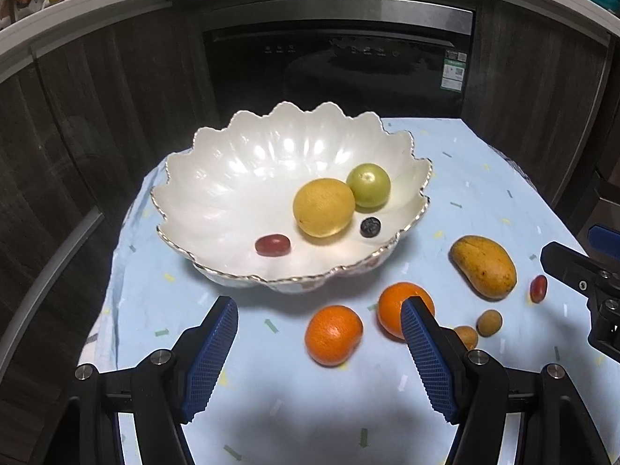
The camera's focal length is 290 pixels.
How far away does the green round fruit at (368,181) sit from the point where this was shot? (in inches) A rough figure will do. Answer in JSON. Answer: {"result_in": 11}
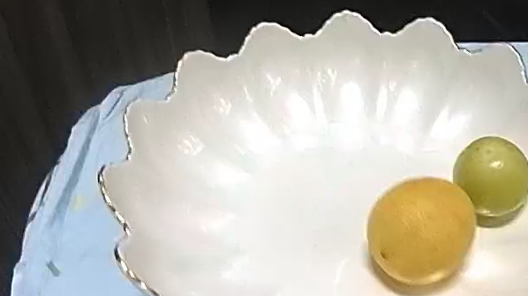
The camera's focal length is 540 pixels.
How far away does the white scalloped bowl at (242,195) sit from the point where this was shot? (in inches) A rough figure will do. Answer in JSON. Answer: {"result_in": 14}
